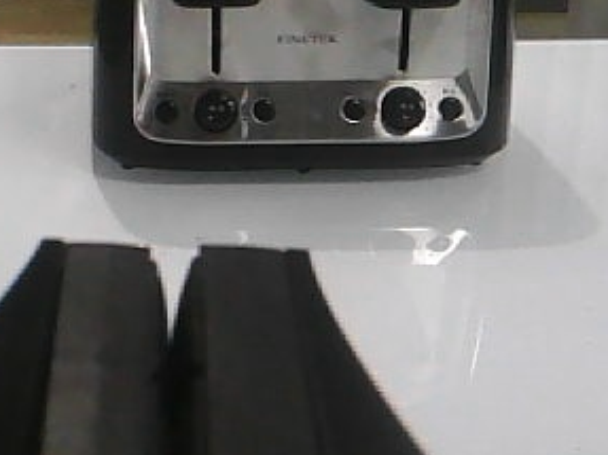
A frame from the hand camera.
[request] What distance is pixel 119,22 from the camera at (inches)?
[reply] roughly 24.0 inches
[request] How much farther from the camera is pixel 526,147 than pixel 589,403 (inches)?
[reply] roughly 10.6 inches
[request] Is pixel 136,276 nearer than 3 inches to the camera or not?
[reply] no
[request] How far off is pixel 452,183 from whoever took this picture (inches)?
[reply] roughly 26.7 inches
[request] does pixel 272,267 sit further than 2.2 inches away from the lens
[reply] yes
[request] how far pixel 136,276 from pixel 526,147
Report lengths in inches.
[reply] roughly 25.8 inches
